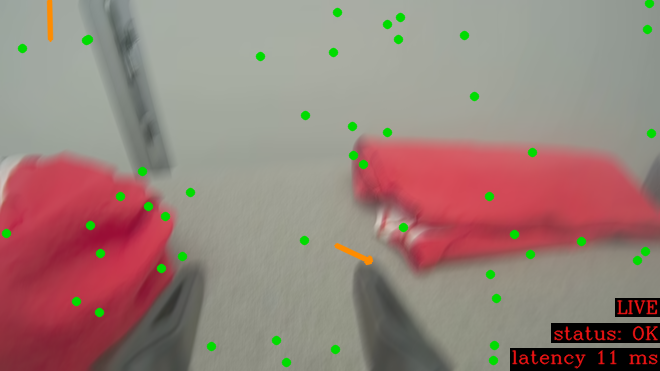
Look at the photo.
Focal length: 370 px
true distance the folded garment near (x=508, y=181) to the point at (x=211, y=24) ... 52.0 cm
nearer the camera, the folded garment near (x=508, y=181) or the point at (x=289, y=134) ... the folded garment near (x=508, y=181)
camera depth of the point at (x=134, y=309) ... 18.6 cm
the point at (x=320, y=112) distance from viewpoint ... 70.8 cm
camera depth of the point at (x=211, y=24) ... 61.6 cm
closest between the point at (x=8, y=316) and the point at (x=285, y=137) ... the point at (x=8, y=316)
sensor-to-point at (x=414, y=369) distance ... 7.4 cm
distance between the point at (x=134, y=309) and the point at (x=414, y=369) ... 16.9 cm
